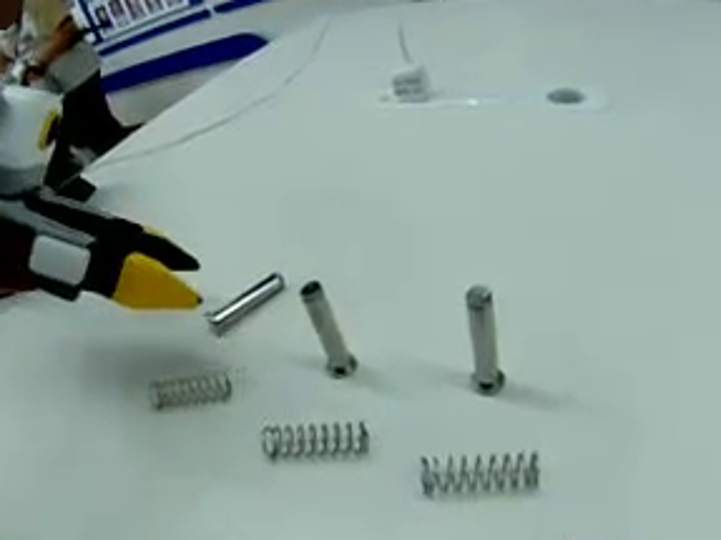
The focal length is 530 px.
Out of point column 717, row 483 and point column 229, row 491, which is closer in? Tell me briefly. Point column 717, row 483 is closer to the camera.
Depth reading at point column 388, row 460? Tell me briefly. 0.235 m or so.
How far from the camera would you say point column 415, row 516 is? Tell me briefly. That's 0.209 m.
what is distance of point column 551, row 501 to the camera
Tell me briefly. About 0.197 m.
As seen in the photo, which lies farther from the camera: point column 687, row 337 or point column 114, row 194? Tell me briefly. Point column 114, row 194 is the more distant one.
